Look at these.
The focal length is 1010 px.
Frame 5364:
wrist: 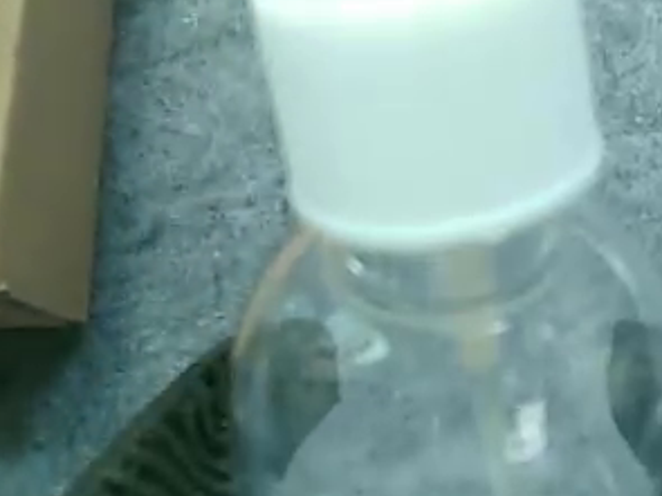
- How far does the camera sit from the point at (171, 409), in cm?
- Around 10.7 cm
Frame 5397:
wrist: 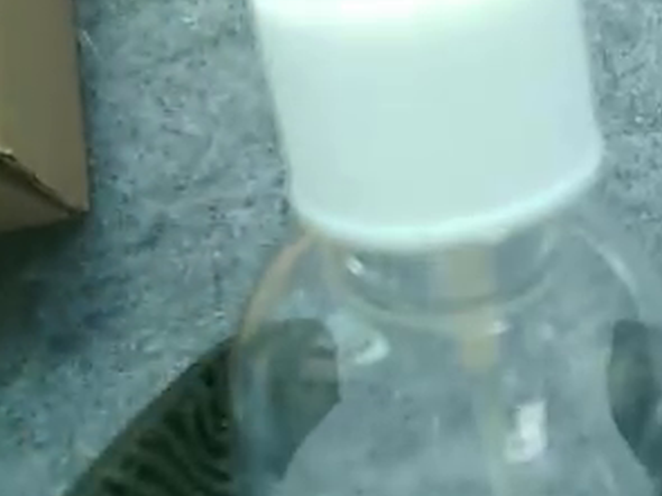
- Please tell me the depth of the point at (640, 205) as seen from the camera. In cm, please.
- Around 18.2 cm
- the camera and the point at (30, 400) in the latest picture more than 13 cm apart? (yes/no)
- Yes
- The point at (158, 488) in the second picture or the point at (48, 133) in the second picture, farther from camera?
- The point at (48, 133) in the second picture
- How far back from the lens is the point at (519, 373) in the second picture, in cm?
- Around 9.2 cm
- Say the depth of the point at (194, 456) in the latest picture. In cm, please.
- Around 10.3 cm
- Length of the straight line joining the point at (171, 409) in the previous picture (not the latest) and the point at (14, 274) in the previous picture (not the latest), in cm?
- Around 6.5 cm
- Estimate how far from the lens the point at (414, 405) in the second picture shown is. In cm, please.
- Around 9.4 cm
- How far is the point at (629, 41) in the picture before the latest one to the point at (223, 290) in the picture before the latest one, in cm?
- Around 9.0 cm
